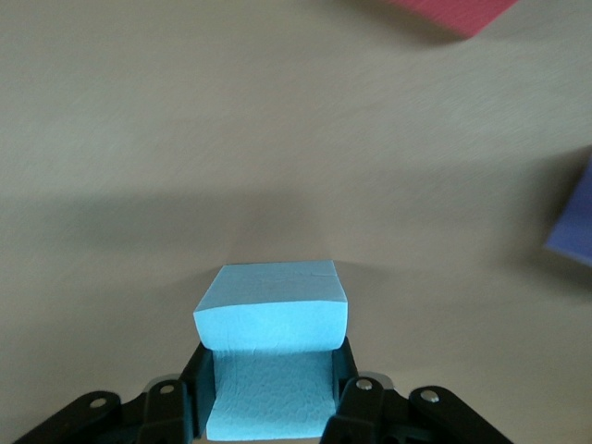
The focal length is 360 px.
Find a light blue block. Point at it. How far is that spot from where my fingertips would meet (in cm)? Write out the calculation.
Where the fingertips would meet: at (274, 353), depth ~ 16.4 cm
Light blue block: at (272, 319), depth ~ 13.5 cm
Ahead = object depth - fingertip depth = 13.5 - 16.4 = -2.9 cm
Right of the fingertips ~ 0.1 cm
Down from the fingertips ~ -2.4 cm
Distance = sqrt(ahead**2 + right**2 + down**2) = sqrt((-2.9)**2 + 0.1**2 + (-2.4)**2) = 3.8 cm
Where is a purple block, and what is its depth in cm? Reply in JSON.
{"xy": [570, 240], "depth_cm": 17.8}
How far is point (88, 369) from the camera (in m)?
0.207
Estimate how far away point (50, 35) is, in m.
0.180
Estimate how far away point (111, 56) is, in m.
0.181
